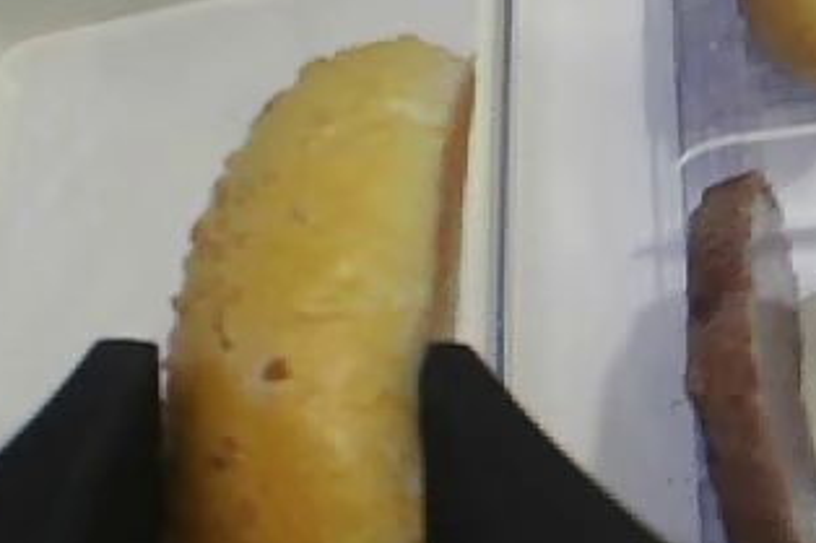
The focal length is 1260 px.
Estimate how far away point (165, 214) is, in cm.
45.0
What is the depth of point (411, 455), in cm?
10.6
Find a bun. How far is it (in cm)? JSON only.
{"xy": [320, 271], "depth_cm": 11.1}
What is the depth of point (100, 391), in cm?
10.5
